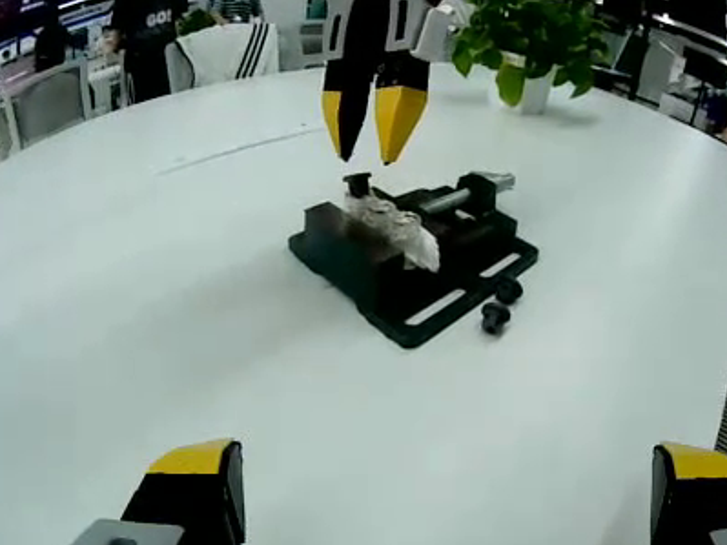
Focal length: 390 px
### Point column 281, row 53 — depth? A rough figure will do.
43in

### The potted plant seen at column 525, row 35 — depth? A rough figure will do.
25in

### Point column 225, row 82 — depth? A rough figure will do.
38in

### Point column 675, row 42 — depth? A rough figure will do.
132in

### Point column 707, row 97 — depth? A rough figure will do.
116in

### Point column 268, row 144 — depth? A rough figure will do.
20in

